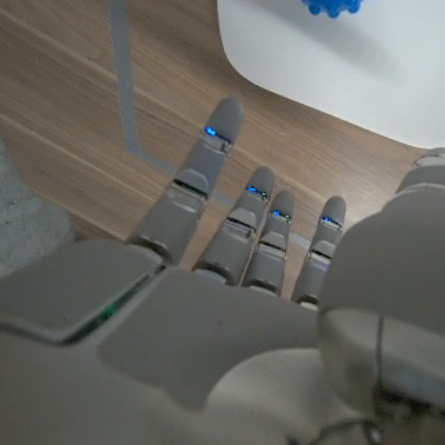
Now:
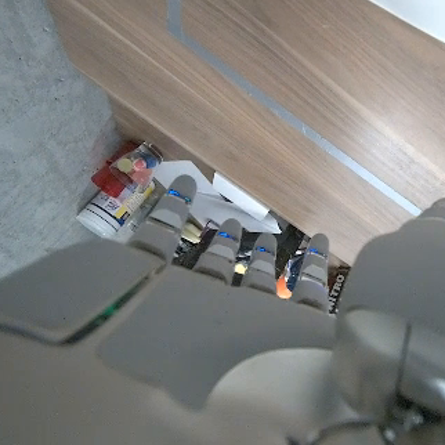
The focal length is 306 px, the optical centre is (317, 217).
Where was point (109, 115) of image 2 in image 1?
[69, 227]
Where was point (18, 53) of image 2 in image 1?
out of view
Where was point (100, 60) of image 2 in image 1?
[55, 179]
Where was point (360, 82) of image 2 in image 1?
[323, 179]
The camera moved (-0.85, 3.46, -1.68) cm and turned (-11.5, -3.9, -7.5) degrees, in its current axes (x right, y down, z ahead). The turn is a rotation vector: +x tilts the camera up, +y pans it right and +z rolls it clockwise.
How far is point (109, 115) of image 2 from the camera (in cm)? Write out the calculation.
Same point in image 1: (69, 227)
Lens distortion: small, but non-square pixels can throw off triangulation
Depth: about 76.9 cm
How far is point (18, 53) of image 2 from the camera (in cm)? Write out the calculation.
Same point in image 1: out of view, so can't triangulate
Depth: about 48.2 cm
